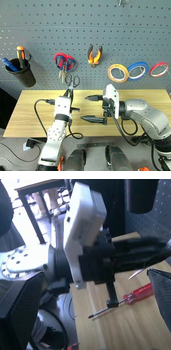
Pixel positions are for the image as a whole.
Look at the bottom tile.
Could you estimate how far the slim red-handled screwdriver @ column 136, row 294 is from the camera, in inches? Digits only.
14.3
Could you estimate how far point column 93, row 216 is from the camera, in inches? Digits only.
4.7
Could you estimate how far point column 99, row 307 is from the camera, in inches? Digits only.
14.2
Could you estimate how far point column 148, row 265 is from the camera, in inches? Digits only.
7.0
